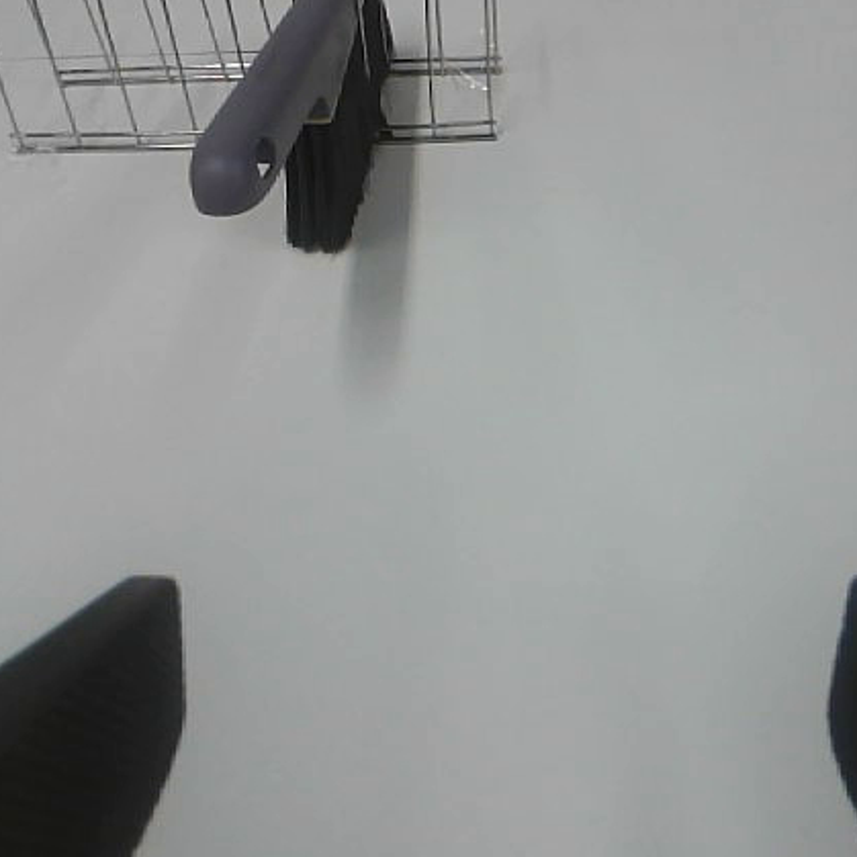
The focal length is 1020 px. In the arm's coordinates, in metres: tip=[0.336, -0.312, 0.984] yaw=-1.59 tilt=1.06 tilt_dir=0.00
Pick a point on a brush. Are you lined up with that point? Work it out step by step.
Brush: at (297, 91)
Going straight down, the gripper lands: below the picture
Offset right in the picture: about -0.091 m
Offset up in the picture: about 0.337 m
Picture right, in the arm's axes = (cos(yaw), sin(yaw)) = (cos(-1.59), sin(-1.59)) = (-0.019, -1.000)
Picture up, in the arm's axes = (-sin(yaw), cos(yaw)) = (1.000, -0.019)
Move = offset right * picture right + offset up * picture up = -0.091 * (-0.019, -1.000) + 0.337 * (1.000, -0.019) = (0.339, 0.085) m
Goal = tip + move = (0.336, -0.312) + (0.339, 0.085) = (0.675, -0.227) m
Distance to move = sqrt(0.339^2 + 0.085^2) = 0.349 m
Lined up (within 0.02 m)? 0.349 >= 0.02, so no
